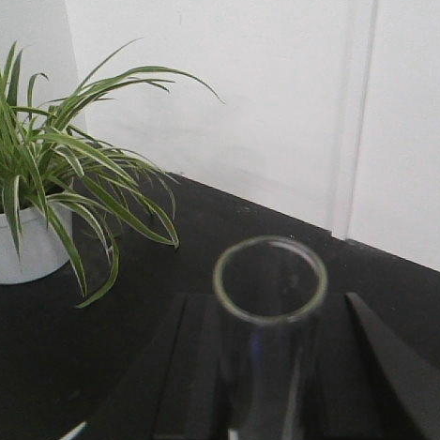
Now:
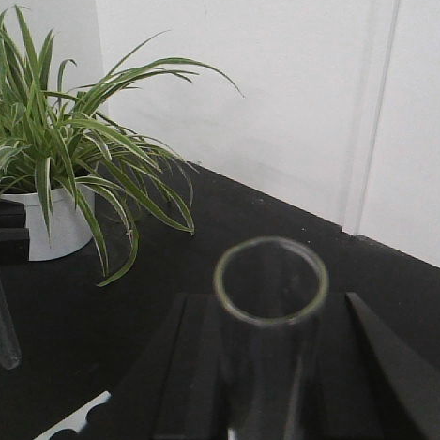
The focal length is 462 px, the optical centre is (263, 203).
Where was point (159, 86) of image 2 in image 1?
[134, 96]
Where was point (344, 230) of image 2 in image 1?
[333, 235]
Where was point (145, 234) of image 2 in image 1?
[126, 250]
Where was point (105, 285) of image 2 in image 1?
[85, 306]
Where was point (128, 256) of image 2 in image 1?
[110, 274]
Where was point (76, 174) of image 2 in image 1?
[49, 191]
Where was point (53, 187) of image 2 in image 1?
[24, 206]
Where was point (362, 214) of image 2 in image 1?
[351, 218]
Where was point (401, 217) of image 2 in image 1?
[390, 218]
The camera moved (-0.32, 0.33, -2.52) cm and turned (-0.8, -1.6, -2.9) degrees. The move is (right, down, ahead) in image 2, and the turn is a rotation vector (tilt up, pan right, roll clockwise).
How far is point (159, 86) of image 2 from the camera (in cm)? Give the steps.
Match in image 1: (134, 96)
Lens distortion: small
With the camera's turn undone = (134, 96) rotated by (0.8, 1.6, 2.9) degrees = (153, 84)
Shift in x = 153 - 159 = -6 px, too small to triangulate
Depth by eye ≈ 105.4 cm
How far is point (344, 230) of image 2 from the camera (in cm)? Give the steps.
Match in image 1: (333, 235)
Lens distortion: small
With the camera's turn undone = (333, 235) rotated by (0.8, 1.6, 2.9) degrees = (345, 232)
Shift in y = 232 - 230 = 2 px, too small to triangulate
Depth by eye ≈ 85.3 cm
